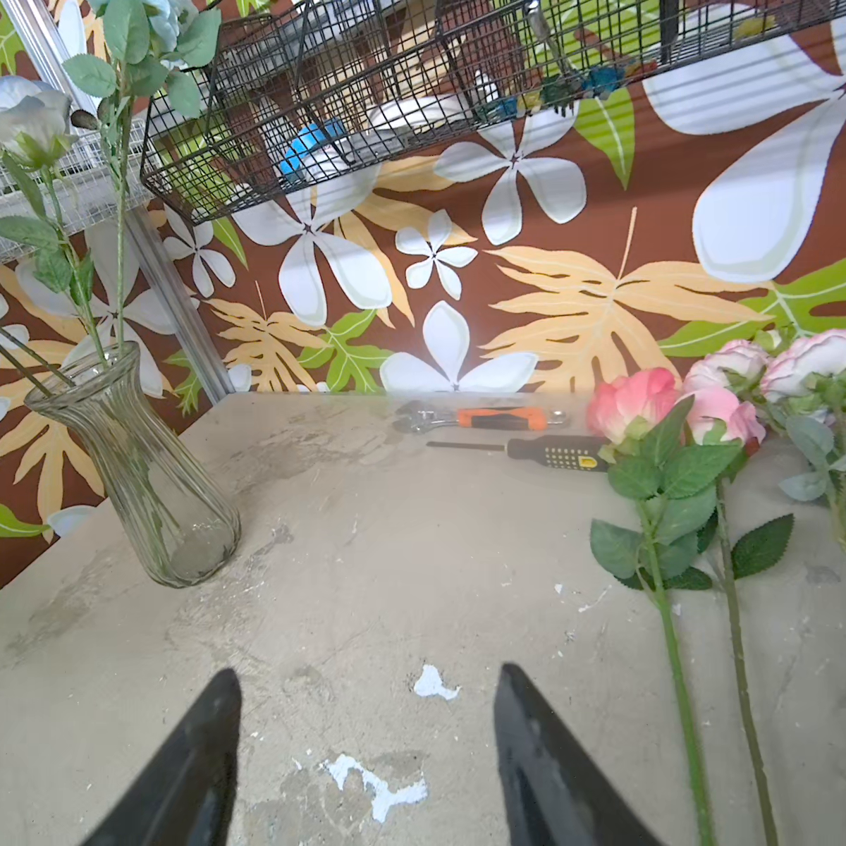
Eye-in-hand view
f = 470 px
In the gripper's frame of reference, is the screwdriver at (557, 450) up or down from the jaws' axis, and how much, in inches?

4.9 inches down

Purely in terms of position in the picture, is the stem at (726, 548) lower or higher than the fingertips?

higher

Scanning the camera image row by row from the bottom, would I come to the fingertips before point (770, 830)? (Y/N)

N

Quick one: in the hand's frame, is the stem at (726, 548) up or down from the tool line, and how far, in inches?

4.8 inches down

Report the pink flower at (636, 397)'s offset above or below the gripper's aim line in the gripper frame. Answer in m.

0.068 meters down

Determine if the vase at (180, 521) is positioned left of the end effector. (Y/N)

Y

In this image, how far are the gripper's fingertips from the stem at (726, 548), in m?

0.324 meters

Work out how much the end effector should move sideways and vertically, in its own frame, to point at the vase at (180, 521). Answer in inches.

7.0 inches to the left / 7.6 inches down

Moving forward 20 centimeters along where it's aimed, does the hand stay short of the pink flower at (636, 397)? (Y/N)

Y

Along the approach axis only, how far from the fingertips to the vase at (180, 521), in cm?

30.0 centimeters

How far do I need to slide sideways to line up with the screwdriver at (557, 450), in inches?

6.7 inches to the right

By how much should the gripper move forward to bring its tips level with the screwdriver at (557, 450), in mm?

309 millimeters

